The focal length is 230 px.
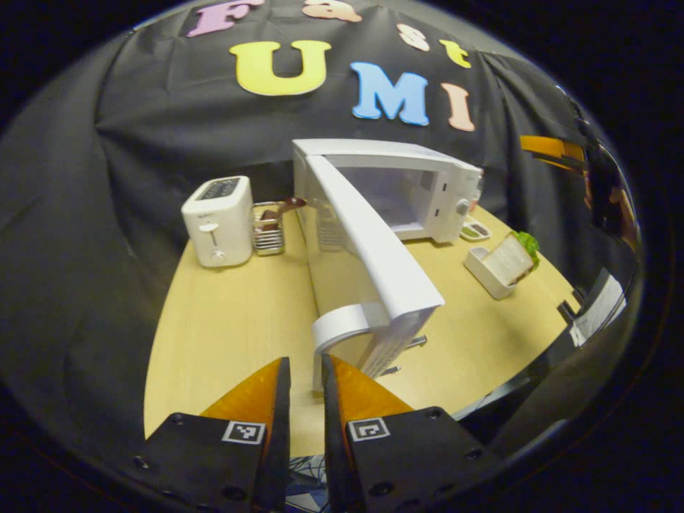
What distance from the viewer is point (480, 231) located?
0.699 meters

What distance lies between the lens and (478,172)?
1.558ft

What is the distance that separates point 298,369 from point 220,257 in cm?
31.1

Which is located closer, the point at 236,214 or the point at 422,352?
the point at 422,352

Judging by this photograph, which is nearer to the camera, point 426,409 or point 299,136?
point 426,409

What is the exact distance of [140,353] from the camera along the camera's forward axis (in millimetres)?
488

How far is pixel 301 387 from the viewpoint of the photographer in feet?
0.895

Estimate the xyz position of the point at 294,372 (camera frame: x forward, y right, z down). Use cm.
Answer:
(29.4, -6.3, 19.6)

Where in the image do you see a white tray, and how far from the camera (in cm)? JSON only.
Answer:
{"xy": [491, 276], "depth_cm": 45.8}

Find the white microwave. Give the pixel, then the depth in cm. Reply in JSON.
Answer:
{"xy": [413, 192], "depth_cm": 61.7}

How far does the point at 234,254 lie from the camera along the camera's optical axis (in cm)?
45.8

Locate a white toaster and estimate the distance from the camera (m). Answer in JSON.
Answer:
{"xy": [217, 221], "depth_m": 0.395}

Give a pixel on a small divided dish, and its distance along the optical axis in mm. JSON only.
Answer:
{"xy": [475, 229], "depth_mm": 701}

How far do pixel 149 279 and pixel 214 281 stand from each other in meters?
0.555

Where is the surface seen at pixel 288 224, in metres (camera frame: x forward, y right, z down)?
(0.665, -0.157, -0.112)

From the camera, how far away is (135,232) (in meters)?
0.587

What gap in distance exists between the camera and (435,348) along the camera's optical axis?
13.61 inches

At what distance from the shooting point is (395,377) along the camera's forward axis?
0.971 ft

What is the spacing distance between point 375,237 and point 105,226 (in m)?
0.831

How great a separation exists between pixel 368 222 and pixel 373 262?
0.180ft

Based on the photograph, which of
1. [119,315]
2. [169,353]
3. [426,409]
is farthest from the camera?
[119,315]
